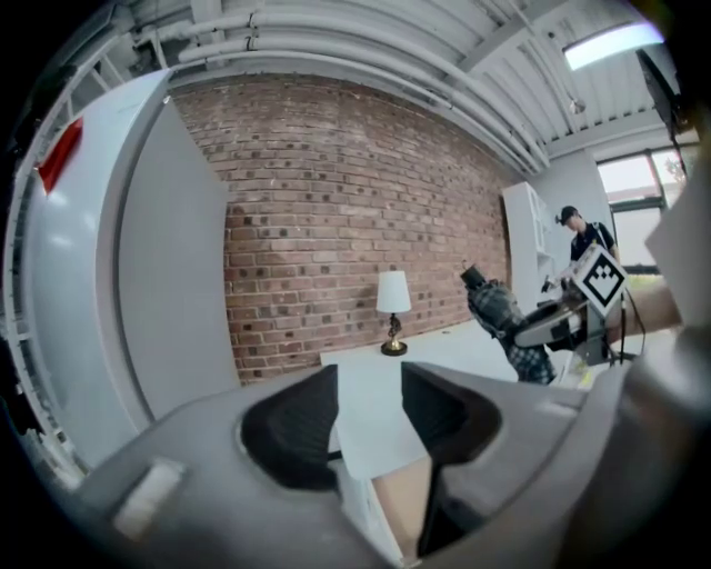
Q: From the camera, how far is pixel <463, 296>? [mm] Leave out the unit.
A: 1083
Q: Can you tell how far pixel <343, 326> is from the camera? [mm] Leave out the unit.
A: 784
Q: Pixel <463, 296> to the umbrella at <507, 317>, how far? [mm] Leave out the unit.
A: 1003
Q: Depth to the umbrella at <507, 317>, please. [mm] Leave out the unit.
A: 209
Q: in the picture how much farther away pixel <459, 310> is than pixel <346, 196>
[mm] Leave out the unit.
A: 288
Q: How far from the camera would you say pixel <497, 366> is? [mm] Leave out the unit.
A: 499
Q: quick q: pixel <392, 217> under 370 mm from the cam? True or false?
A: false
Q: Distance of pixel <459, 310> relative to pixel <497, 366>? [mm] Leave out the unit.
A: 601
